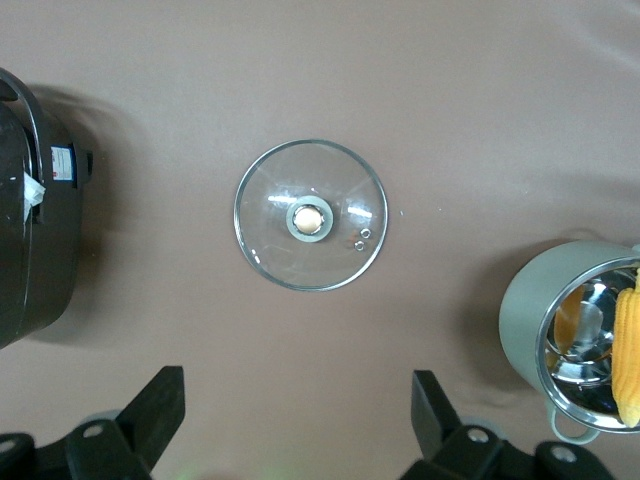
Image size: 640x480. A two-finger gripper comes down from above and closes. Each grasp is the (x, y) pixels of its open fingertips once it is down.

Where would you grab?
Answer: [[287, 199], [332, 237]]

